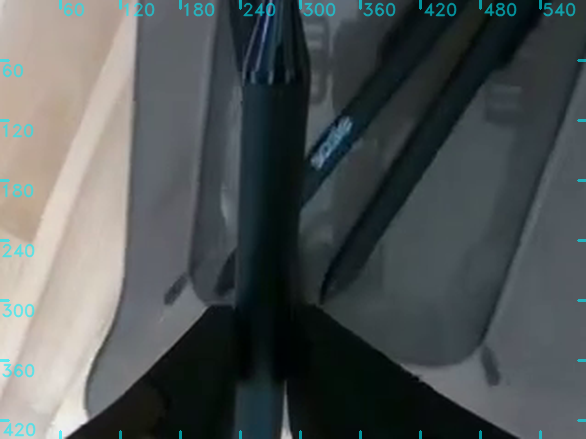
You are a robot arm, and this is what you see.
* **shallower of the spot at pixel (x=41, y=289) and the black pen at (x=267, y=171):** The black pen at (x=267, y=171).
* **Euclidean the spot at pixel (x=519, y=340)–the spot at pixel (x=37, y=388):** 0.229 metres.
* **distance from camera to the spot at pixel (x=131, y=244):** 0.252 metres.
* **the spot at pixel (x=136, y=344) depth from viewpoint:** 0.271 metres.
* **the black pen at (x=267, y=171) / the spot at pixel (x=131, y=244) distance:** 0.176 metres.
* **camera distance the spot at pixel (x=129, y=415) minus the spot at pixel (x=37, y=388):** -0.231 metres.
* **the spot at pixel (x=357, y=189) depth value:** 0.228 metres.
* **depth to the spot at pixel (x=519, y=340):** 0.239 metres.
